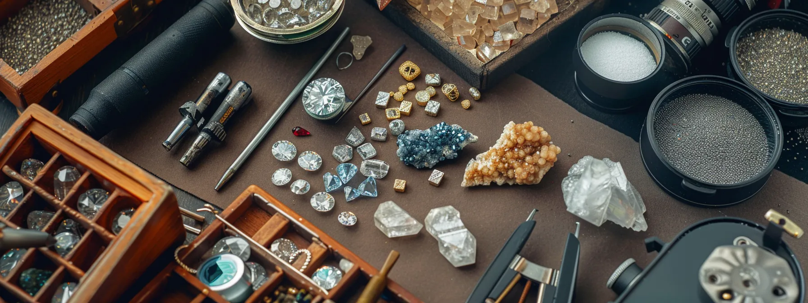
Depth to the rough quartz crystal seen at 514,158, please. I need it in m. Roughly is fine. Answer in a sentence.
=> The rough quartz crystal seen at 514,158 sits about 0.54 metres away.
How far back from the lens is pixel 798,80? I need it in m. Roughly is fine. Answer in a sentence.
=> Its depth is about 0.56 metres.
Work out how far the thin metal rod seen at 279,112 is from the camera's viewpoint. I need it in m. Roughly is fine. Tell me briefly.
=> Around 0.58 metres.
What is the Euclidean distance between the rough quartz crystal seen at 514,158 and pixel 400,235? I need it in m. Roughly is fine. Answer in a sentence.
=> It comes to 0.08 metres.
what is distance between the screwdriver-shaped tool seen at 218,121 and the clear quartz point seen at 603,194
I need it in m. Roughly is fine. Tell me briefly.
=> approx 0.25 metres
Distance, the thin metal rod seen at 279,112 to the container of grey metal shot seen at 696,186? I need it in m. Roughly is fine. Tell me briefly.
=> ~0.27 metres
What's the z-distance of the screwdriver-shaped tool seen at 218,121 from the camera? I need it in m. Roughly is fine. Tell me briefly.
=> Somewhere near 0.57 metres.
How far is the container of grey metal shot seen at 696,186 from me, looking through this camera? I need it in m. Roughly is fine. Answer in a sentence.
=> The container of grey metal shot seen at 696,186 sits about 0.53 metres away.
